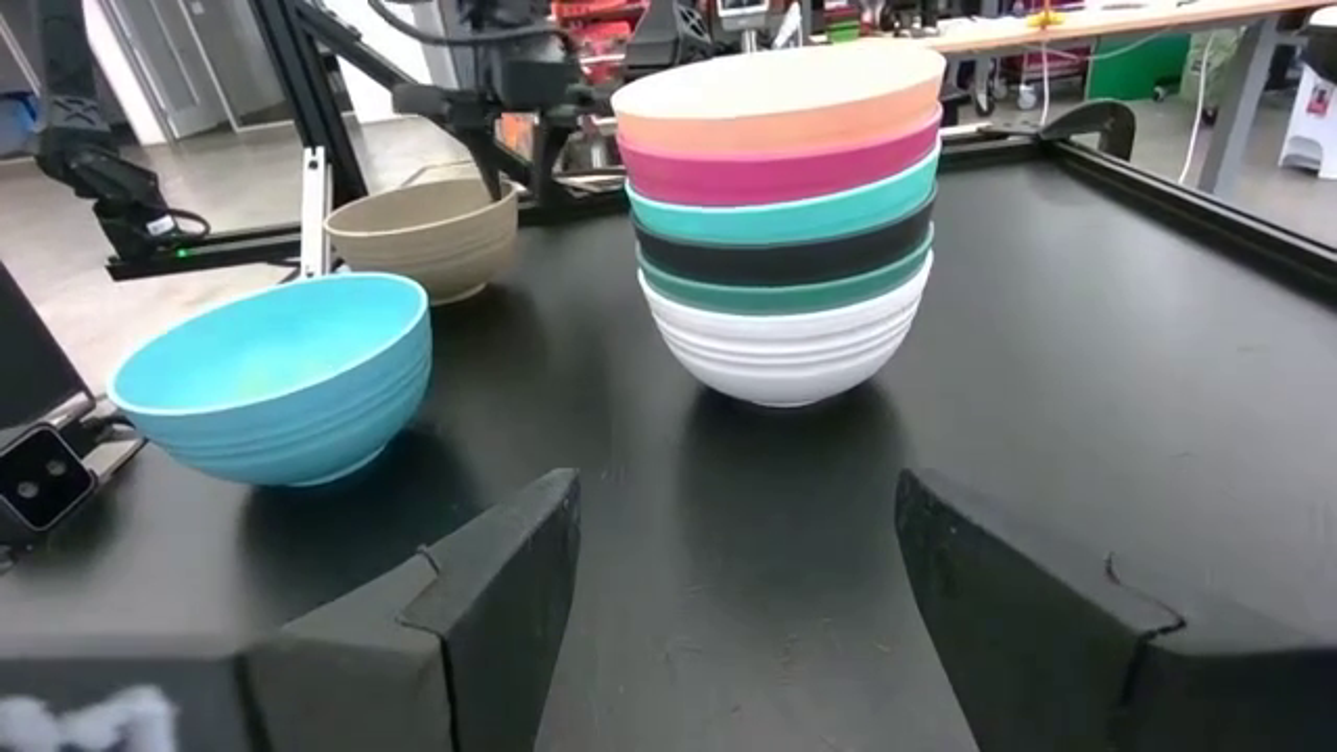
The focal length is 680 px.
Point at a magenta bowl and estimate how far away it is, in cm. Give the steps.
Location: (675, 178)
Opposite edges: (627, 174), (929, 151)
Size in pixels = √((929 - 627)² + (174 - 151)²) = 303 px
Physical size ≈ 12.5 cm
Distance from the camera = focal length × physical size / size in pixels = 680 × 12.5 / 303 = 28.1 cm
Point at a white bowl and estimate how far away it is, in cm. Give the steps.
Location: (782, 362)
Opposite edges: (668, 343), (909, 325)
Size in pixels = √((909 - 668)² + (343 - 325)²) = 242 px
Physical size ≈ 11.4 cm
Distance from the camera = focal length × physical size / size in pixels = 680 × 11.4 / 242 = 32.0 cm
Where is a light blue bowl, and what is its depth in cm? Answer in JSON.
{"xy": [253, 425], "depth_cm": 29.4}
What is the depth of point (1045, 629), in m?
0.07
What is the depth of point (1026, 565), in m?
0.07
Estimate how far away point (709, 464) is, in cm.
33.8
